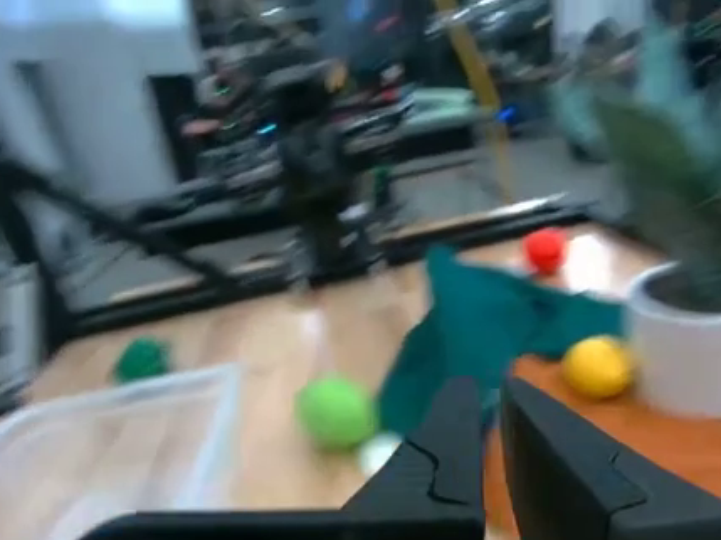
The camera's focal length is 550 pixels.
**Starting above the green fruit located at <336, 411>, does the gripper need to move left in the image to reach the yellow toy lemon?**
no

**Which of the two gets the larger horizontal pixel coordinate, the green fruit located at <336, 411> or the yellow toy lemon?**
the yellow toy lemon

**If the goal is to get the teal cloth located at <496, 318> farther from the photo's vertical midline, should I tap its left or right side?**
left

